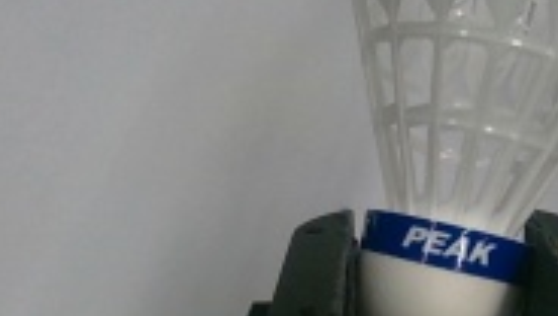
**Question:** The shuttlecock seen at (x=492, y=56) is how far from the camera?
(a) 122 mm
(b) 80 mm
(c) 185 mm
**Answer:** b

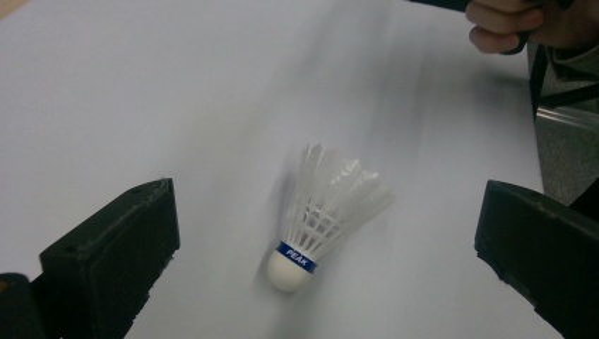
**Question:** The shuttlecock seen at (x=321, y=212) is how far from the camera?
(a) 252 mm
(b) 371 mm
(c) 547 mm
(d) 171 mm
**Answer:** d

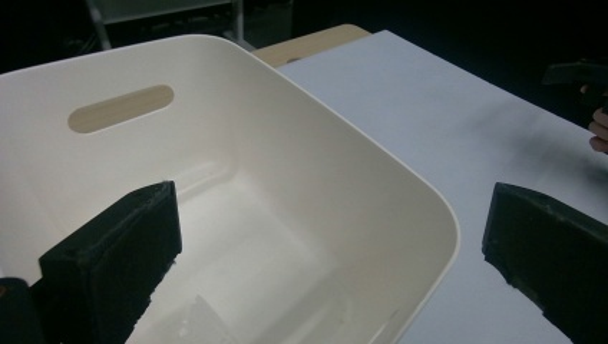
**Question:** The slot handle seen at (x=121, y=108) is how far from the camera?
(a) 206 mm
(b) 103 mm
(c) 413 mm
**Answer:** c

